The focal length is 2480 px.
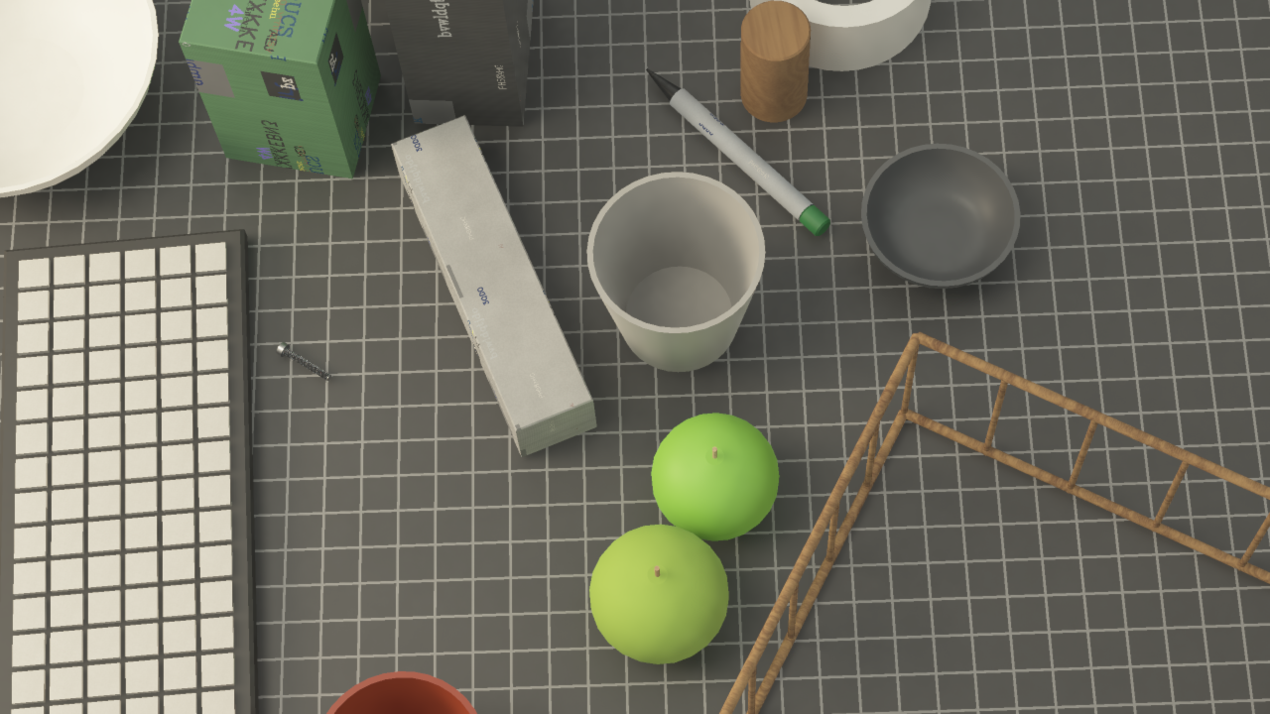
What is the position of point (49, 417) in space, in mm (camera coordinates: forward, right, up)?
(1298, -306, -32)

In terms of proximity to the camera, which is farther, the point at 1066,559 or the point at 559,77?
the point at 559,77

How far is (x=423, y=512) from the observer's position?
1285 mm

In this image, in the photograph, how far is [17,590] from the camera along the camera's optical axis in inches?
49.54

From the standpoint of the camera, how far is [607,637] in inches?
47.92

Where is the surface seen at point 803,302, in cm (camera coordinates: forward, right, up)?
(132.3, 9.0, 2.9)

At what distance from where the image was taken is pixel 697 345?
49.55 inches

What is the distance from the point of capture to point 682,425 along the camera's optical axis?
1.25 metres

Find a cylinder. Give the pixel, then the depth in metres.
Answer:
(775, 60), 1.301 metres

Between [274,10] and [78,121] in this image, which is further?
[78,121]

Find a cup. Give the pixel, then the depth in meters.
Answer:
(677, 267), 1.329 meters

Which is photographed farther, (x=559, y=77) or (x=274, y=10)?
(x=559, y=77)

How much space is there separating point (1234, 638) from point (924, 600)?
15.5 centimetres

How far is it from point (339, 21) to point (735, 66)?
233 mm

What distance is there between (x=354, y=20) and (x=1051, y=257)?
39.0 cm

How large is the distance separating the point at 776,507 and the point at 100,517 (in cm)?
34.7

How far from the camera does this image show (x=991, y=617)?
1.25m

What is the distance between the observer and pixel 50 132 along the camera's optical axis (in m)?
1.38

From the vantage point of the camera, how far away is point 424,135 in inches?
52.20
